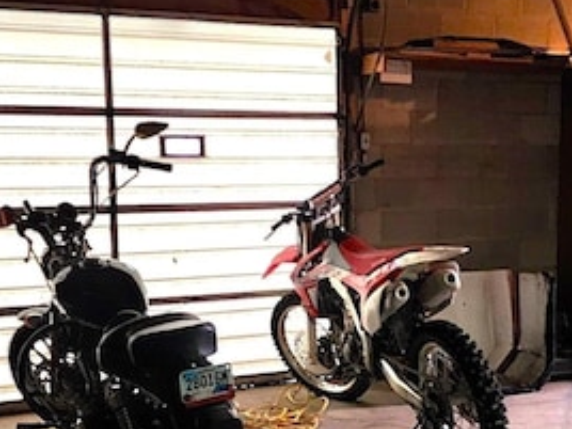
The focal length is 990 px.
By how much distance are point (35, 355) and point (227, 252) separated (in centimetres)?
141

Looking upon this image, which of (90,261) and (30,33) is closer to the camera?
(90,261)

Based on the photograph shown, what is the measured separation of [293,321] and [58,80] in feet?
5.97

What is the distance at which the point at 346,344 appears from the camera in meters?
4.84

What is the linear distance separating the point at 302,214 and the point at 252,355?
3.65ft

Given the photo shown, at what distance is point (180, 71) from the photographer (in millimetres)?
5694

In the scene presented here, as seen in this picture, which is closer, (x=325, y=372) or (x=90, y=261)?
(x=90, y=261)

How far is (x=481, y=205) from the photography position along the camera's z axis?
636 centimetres

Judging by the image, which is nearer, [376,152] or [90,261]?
[90,261]

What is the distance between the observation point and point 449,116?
6263 millimetres

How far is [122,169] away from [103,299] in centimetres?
188

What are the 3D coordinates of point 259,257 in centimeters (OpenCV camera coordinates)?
(-15, 25, 591)

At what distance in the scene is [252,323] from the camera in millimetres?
5894

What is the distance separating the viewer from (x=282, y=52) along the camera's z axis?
589 centimetres

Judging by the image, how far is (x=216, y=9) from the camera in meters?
5.64

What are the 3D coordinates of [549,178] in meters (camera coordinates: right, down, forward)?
(1.76, -0.24, 6.52)

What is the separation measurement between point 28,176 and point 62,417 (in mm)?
1581

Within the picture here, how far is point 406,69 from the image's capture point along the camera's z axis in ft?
19.5

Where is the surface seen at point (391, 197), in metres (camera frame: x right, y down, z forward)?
(0.66, -0.10, 6.13)

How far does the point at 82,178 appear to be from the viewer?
18.2 ft

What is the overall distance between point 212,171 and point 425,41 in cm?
143
